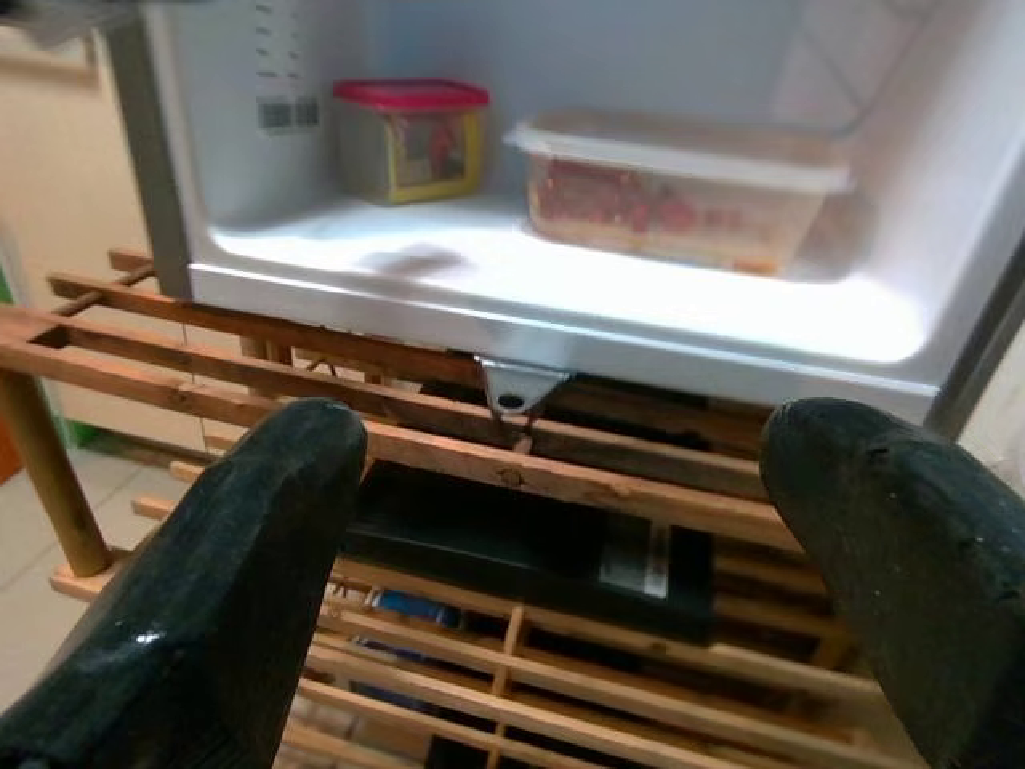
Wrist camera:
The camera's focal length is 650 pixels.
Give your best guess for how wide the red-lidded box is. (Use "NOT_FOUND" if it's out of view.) approx. 0.099 m
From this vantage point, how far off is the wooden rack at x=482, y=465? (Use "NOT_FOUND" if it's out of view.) approx. 0.273 m
